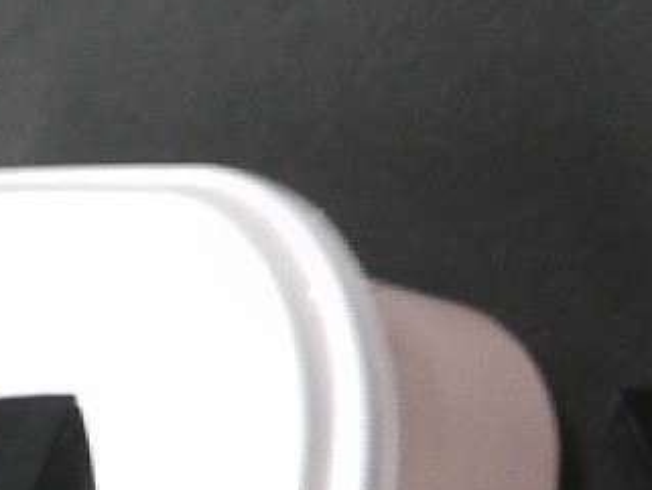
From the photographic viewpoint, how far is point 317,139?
0.384 metres

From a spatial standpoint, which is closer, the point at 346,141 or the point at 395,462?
the point at 395,462

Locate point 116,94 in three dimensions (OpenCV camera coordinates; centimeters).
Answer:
(-9.7, -7.0, 46.5)

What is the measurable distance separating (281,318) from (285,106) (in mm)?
221

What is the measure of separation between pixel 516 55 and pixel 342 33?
7.9 centimetres

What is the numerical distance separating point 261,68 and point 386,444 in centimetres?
25.4

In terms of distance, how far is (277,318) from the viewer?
7.39 inches

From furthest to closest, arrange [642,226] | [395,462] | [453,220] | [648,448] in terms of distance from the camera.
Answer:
1. [453,220]
2. [642,226]
3. [395,462]
4. [648,448]

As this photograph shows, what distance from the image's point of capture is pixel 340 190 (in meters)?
0.377

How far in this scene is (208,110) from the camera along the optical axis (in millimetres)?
426

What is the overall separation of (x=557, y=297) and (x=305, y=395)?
6.02 inches

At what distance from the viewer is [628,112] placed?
304 millimetres

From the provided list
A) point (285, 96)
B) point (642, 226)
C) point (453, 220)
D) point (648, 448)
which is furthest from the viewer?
point (285, 96)

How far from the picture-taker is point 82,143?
18.91 inches

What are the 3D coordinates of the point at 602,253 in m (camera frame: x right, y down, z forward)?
(0.083, 0.002, 0.305)

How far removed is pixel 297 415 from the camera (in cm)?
17.9

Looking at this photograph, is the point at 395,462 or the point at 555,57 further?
the point at 555,57

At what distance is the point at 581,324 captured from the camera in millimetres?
307

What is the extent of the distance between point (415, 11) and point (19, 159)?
0.800ft

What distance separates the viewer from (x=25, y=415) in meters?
0.097

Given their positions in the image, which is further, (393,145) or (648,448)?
(393,145)

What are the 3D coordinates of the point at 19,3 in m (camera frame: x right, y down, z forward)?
(-0.159, -0.126, 0.518)

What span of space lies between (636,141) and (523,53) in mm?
51
